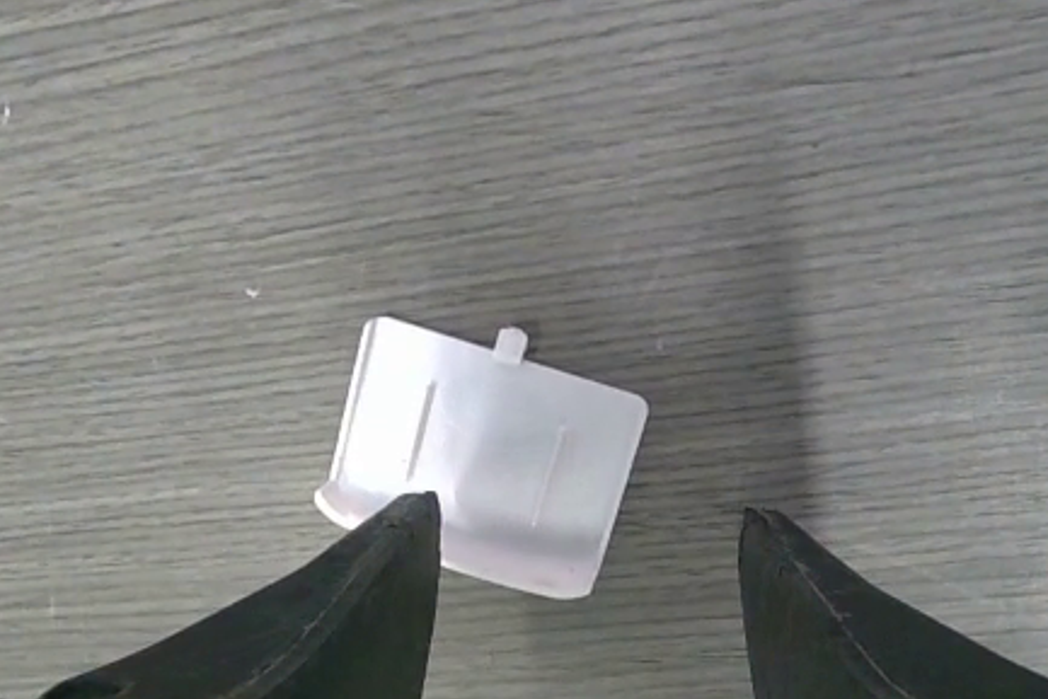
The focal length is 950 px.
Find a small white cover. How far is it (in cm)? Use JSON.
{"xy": [485, 468], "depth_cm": 15.8}
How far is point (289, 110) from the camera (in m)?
0.15
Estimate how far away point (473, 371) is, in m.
0.16
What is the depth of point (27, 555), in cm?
17.6
